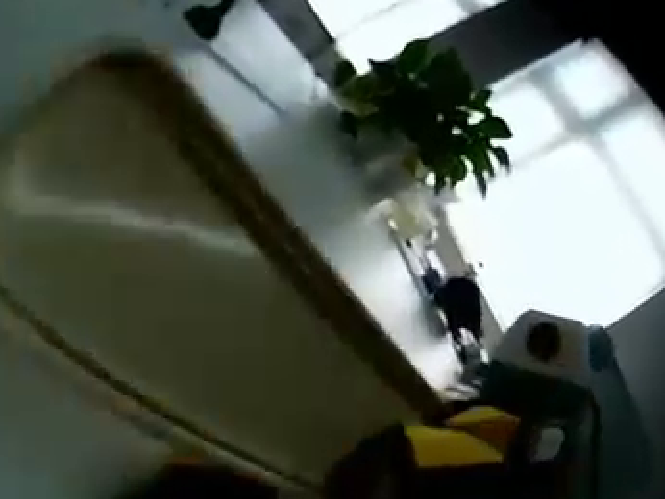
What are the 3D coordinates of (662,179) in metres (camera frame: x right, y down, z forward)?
(2.234, -0.479, 2.012)

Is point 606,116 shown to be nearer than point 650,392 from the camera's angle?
No

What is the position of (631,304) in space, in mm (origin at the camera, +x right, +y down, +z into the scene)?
(1906, 350, 2026)

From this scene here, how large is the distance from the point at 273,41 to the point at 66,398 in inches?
32.06

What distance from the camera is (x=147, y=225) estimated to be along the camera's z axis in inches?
5.29

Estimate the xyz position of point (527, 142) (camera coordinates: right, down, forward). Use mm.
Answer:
(1328, -729, 2442)

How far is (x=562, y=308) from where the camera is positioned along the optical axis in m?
2.218

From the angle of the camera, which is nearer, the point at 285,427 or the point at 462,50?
the point at 285,427

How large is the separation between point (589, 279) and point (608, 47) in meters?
1.810

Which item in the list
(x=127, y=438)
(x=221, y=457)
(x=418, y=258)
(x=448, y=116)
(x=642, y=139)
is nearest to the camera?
(x=127, y=438)

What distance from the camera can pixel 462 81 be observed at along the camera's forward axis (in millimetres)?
851

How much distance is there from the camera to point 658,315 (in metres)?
1.915

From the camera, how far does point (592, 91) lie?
7.472ft

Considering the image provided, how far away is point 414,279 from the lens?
699 millimetres

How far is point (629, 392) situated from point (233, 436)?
2.738 meters

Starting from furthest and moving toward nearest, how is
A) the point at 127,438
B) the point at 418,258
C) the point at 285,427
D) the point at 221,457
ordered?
the point at 418,258 → the point at 285,427 → the point at 221,457 → the point at 127,438

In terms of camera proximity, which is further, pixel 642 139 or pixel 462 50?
pixel 462 50

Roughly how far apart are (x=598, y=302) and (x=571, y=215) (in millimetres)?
588

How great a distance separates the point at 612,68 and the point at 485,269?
73.06 inches

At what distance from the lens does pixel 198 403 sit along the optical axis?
11.3 cm

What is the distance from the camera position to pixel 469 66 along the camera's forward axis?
2.669m

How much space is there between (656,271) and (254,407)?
2.812m

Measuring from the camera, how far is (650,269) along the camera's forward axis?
1995mm
